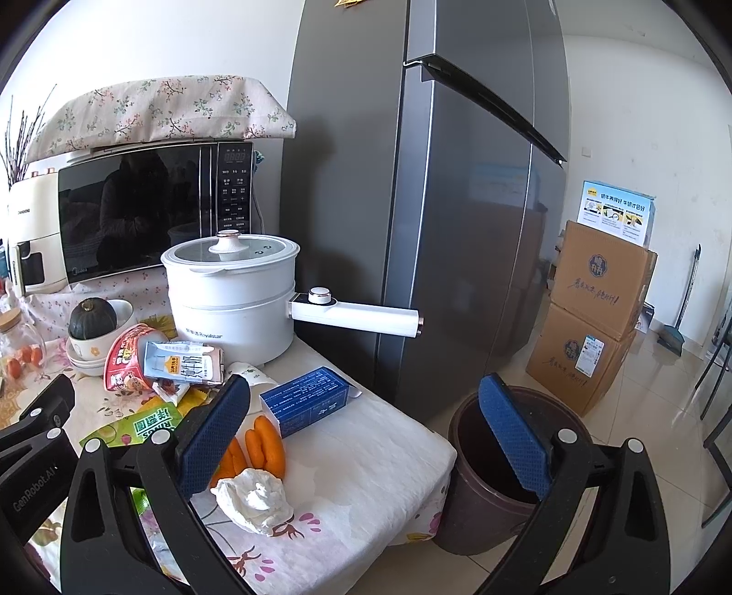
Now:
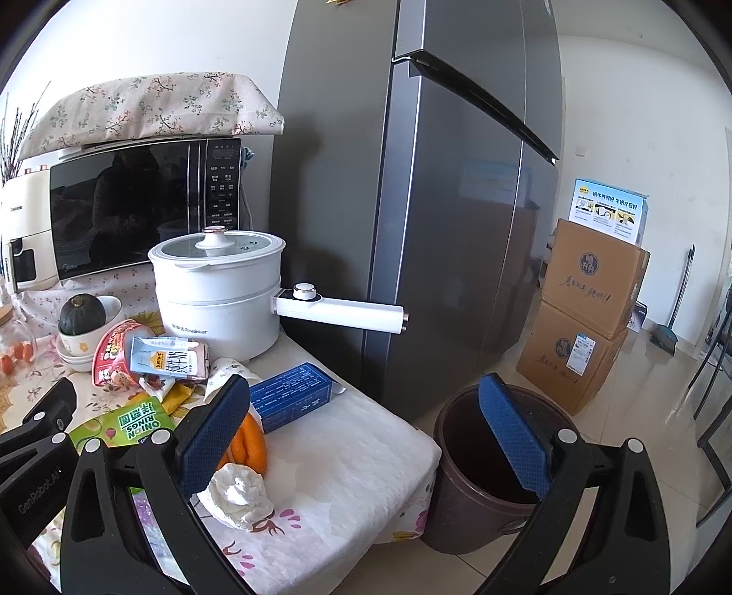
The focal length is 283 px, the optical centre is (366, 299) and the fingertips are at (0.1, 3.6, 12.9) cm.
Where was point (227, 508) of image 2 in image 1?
[247, 513]
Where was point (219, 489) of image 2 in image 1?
[240, 495]
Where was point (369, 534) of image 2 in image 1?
[388, 536]
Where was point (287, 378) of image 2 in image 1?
[304, 382]
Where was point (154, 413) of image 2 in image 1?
[171, 419]
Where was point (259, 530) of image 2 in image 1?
[279, 534]
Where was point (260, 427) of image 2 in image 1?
[278, 431]
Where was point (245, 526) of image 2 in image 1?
[266, 530]
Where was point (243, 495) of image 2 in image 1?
[264, 500]
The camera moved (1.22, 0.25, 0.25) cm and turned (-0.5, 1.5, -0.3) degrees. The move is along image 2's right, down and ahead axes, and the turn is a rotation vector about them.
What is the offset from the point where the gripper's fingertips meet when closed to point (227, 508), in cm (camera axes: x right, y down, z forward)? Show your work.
In image 1: (247, 513)
Lens distortion: too large to triangulate
Estimated depth ≈ 17.0 cm
Right of the camera ≈ -11.9 cm
Down from the camera ≈ 17.9 cm
Offset = (right, down, depth) - fingertips = (-11.9, 17.9, 17.0) - (0.1, 3.6, 12.9) = (-12.0, 14.3, 4.1) cm
Between the fingers? no
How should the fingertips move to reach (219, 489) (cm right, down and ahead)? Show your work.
In image 1: (240, 495)
Lens distortion: too large to triangulate
Estimated depth ≈ 18.0 cm
Right of the camera ≈ -12.8 cm
Down from the camera ≈ 16.6 cm
Offset = (right, down, depth) - fingertips = (-12.8, 16.6, 18.0) - (0.1, 3.6, 12.9) = (-12.9, 13.0, 5.1) cm
Between the fingers? no
